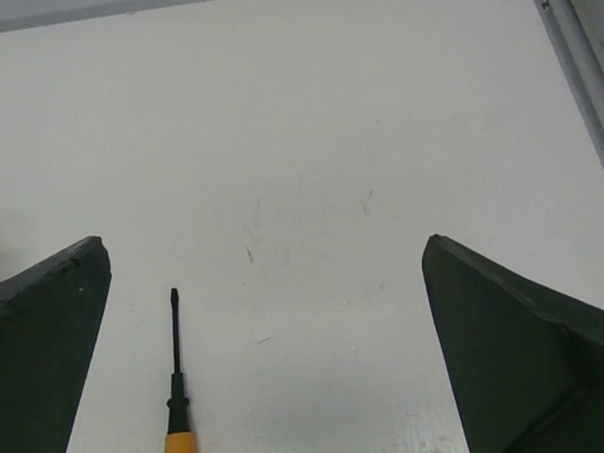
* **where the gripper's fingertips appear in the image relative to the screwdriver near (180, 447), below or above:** above
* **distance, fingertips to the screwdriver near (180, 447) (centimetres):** 27
